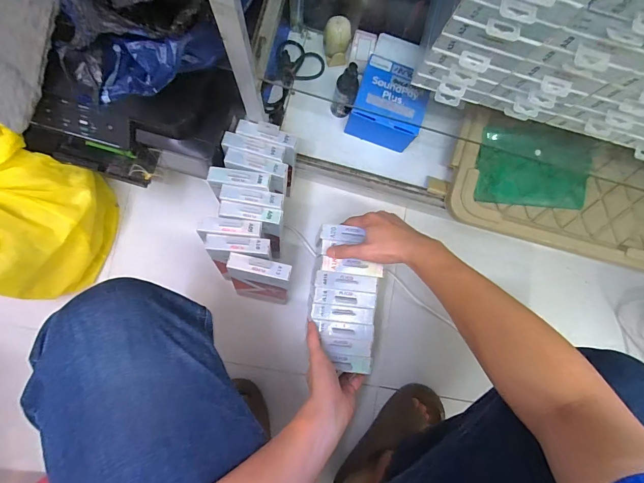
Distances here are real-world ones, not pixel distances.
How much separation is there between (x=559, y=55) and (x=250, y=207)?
44.5cm

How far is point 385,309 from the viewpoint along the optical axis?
77.6 cm

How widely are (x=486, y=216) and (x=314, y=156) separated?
1.191ft

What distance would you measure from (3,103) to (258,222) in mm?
366

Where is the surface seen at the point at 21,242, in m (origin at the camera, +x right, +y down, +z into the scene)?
(-0.469, 0.001, 0.539)

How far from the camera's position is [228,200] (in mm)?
566

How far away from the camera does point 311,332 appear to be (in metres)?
0.526

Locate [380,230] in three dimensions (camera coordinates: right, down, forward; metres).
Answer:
(0.088, -0.017, 0.525)

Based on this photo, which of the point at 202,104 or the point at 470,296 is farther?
the point at 202,104

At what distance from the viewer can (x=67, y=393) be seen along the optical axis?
0.322 m

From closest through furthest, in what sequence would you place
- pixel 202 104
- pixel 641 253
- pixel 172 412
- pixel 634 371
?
pixel 172 412
pixel 634 371
pixel 202 104
pixel 641 253

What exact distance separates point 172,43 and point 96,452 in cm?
41.3

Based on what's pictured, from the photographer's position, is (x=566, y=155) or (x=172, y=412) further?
(x=566, y=155)

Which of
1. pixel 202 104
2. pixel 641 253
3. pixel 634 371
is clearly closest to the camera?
pixel 634 371

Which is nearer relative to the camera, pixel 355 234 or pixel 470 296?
pixel 470 296

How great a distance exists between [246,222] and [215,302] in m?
0.262

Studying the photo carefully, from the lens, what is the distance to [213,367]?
40.1cm

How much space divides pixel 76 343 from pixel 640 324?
1099mm

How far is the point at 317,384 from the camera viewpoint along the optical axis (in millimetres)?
470

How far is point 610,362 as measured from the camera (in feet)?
1.315

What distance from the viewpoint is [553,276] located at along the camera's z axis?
33.30 inches

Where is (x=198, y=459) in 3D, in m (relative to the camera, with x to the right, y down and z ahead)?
(-0.124, 0.219, 0.347)

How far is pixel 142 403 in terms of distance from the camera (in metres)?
0.334
